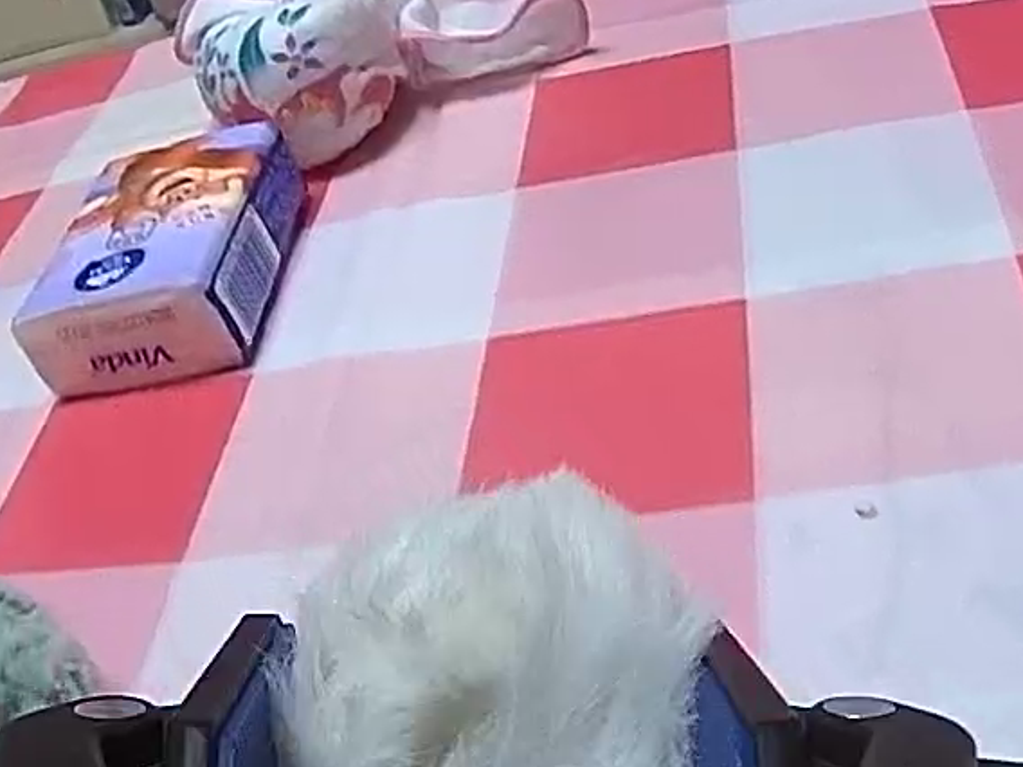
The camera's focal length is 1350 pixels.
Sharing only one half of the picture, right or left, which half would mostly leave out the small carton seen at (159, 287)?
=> right
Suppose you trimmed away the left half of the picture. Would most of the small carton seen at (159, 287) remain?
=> no
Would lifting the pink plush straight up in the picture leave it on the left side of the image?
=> yes
